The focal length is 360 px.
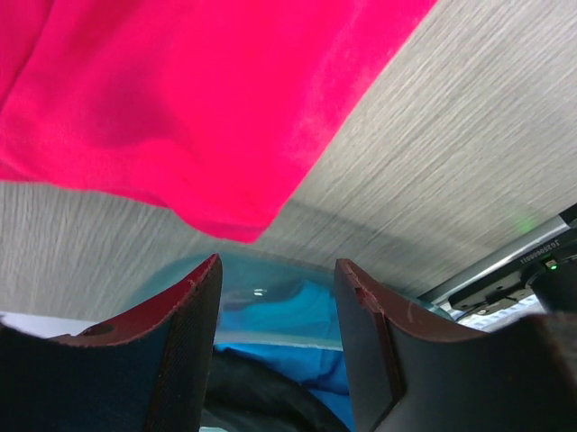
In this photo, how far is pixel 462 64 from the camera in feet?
0.53

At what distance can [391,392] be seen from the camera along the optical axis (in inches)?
2.92

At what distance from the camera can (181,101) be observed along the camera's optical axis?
152 millimetres

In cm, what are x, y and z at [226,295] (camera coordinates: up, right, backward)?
(-6.4, -5.1, -29.1)

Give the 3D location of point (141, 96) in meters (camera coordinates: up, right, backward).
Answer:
(0.051, -0.062, -0.148)

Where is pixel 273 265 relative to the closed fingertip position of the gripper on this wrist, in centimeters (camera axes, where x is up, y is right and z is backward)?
(-1.8, -0.9, -12.1)

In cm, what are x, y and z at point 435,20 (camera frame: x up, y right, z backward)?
(8.1, 6.0, -14.3)

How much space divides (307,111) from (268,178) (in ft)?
0.14

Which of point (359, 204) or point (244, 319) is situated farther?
point (244, 319)

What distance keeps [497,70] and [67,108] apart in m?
0.19

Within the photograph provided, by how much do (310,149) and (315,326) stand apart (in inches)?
6.36

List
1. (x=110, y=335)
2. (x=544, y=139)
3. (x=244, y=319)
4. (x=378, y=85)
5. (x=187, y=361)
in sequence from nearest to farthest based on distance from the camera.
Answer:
(x=110, y=335) → (x=187, y=361) → (x=378, y=85) → (x=544, y=139) → (x=244, y=319)

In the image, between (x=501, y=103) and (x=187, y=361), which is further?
(x=501, y=103)

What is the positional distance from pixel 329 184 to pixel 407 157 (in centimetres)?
4.7

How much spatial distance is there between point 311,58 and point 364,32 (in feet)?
0.07

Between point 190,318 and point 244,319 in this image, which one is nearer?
point 190,318

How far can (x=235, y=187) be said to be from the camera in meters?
0.18

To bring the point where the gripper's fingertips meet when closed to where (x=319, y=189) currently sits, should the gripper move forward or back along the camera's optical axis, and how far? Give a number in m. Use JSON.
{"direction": "forward", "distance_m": 0.063}

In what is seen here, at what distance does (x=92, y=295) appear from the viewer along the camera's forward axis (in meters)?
0.27

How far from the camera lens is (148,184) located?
175 millimetres

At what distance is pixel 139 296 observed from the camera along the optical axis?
0.28 m

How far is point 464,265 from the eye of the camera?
313 mm

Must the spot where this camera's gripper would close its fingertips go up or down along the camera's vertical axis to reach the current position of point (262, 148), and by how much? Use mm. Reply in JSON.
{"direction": "up", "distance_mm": 52}

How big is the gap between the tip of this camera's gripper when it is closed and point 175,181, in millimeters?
70

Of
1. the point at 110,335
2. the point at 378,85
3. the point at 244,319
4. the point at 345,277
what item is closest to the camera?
the point at 110,335

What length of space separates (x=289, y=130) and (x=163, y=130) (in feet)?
0.19

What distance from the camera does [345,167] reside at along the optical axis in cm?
20.1
